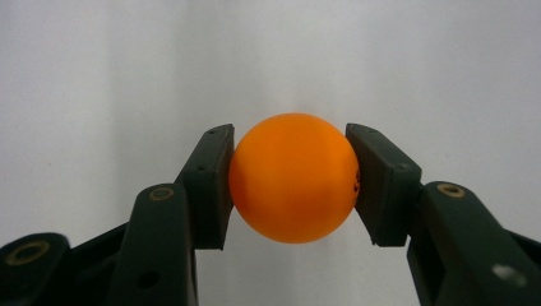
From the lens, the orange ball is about 8 centimetres away.
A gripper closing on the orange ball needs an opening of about 4 centimetres.
